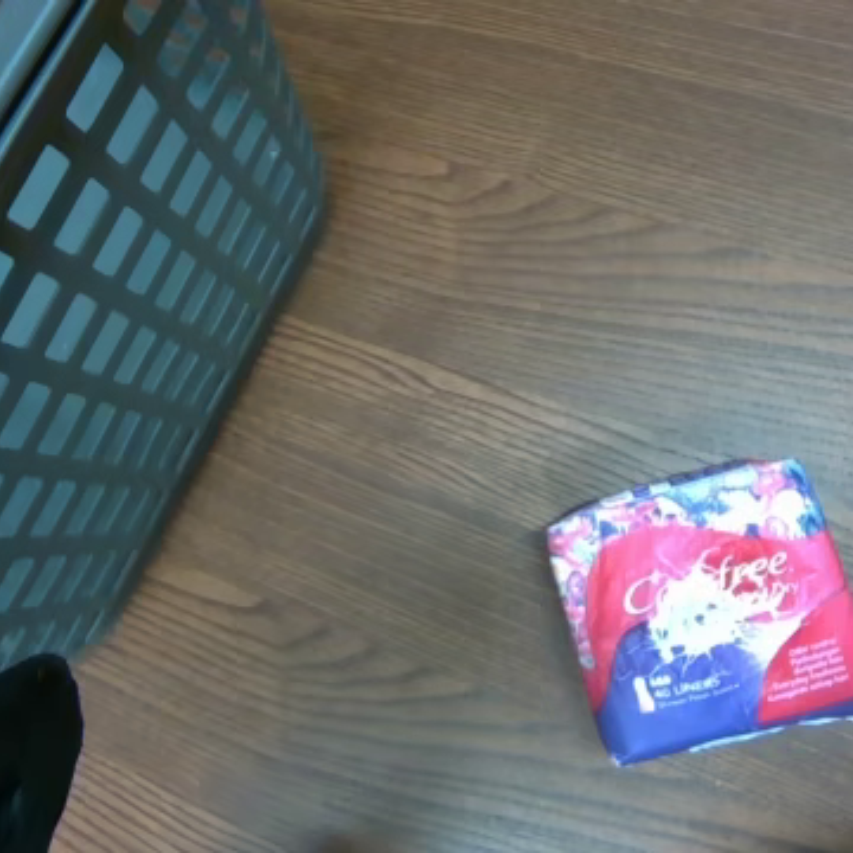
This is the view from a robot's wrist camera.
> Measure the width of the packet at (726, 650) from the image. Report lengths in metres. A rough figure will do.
0.13m or so.
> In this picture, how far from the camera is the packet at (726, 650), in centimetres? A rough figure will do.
Its depth is about 35cm.
